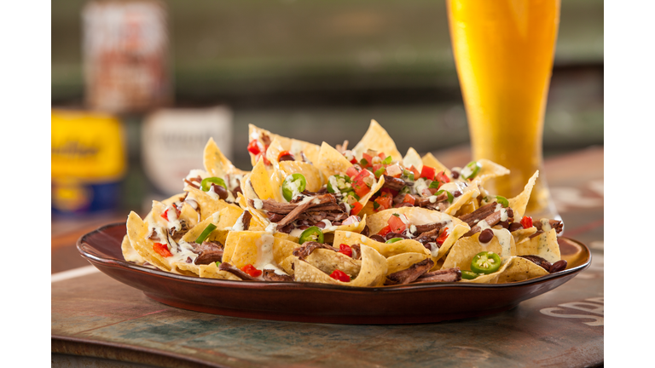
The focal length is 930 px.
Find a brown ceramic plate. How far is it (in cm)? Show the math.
Position in the image: (321, 296)
Edge pixels: (78, 249), (581, 270)
Size in the image = √((581 - 78)² + (270 - 249)²) = 503 px
Real size ≈ 30.0 cm
Distance = focal length · real size / size in the image = 930 · 30.0 / 503 = 55.5 cm
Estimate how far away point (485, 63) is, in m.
0.783
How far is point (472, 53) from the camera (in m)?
0.786
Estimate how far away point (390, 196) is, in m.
0.637
